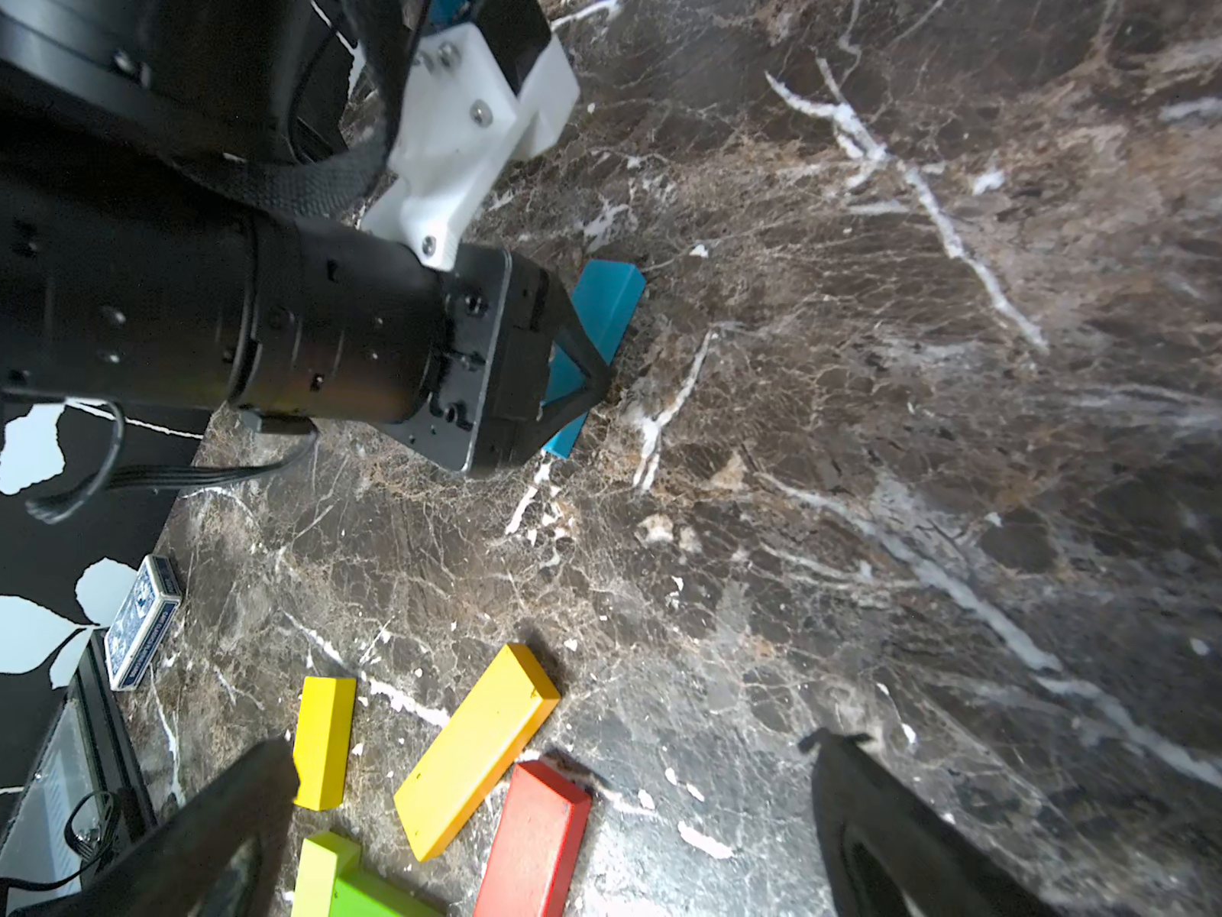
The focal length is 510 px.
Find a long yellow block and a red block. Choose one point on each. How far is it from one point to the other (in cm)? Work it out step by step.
Long yellow block: at (491, 727), depth ≈ 21.7 cm
Red block: at (547, 807), depth ≈ 19.3 cm
Difference across the image ≈ 2.9 cm
Depth difference = 21.7 − 19.3 = 2.4 cm
Straight-line distance = √(difference across the image² + depth difference²) = √(2.9² + 2.4²) = 3.8 cm
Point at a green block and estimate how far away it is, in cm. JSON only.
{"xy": [328, 854], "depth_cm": 25.1}
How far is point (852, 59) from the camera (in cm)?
21.8
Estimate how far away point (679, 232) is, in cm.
24.6
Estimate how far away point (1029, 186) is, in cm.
17.0
